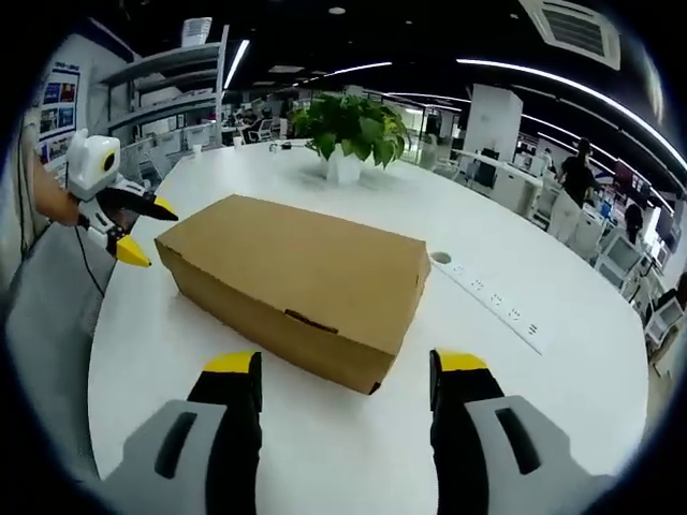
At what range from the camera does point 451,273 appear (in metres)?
0.35

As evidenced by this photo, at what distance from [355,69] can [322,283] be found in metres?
6.68

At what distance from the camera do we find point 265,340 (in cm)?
19.8

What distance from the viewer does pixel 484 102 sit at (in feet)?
11.83

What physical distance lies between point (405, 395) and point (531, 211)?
303.4cm

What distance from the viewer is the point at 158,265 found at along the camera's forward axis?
301 millimetres

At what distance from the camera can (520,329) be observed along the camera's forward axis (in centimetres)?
24.5

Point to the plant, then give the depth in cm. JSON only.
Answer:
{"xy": [349, 134], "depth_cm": 56.6}

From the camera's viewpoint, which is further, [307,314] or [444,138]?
[444,138]

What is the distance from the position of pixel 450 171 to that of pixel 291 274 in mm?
4227

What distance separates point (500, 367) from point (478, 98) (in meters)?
5.92

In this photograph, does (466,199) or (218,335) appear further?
(466,199)

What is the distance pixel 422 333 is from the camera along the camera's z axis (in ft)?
0.82

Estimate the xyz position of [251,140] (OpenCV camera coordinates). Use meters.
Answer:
(-2.215, -2.711, 4.591)

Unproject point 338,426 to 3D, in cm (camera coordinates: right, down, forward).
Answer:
(-0.5, 15.1, 15.6)

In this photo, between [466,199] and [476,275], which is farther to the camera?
[466,199]

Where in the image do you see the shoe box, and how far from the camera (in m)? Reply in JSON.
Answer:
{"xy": [300, 281], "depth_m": 0.175}

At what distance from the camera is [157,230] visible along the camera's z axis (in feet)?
1.30

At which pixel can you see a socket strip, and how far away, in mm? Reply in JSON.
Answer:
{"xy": [495, 300], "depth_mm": 296}

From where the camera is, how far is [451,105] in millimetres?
4554
